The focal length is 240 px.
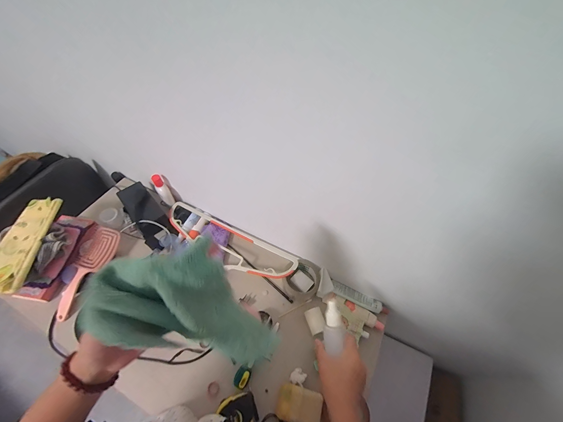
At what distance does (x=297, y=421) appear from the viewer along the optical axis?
0.454m

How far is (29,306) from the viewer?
1.306 meters

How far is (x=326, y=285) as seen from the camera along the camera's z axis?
0.598 m

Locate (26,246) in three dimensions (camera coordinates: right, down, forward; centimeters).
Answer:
(-56.9, 8.0, 53.9)

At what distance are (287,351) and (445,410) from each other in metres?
0.486

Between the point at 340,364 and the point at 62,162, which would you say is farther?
the point at 62,162

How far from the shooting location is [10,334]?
1304mm

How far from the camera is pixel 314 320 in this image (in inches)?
21.96

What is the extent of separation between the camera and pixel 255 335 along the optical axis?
1.092 ft

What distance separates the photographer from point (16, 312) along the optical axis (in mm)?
1314

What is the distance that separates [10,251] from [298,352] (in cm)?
68.3

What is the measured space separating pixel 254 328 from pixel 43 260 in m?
0.550

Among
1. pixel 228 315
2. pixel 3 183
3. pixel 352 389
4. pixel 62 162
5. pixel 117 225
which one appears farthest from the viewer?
pixel 3 183

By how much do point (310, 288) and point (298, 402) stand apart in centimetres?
23.0

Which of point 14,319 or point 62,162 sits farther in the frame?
point 14,319

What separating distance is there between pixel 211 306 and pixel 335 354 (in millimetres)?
251

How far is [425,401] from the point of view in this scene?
2.079 ft

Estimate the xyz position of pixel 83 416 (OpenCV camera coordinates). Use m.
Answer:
(-0.234, 0.243, 0.285)

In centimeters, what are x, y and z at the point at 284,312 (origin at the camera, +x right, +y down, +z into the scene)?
(0.7, 25.2, 59.8)

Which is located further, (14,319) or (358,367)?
(14,319)

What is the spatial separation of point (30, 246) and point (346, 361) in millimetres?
701

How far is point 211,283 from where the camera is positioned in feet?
0.881

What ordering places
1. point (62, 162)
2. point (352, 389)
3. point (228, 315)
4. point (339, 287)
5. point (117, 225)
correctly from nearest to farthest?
point (228, 315), point (352, 389), point (339, 287), point (117, 225), point (62, 162)
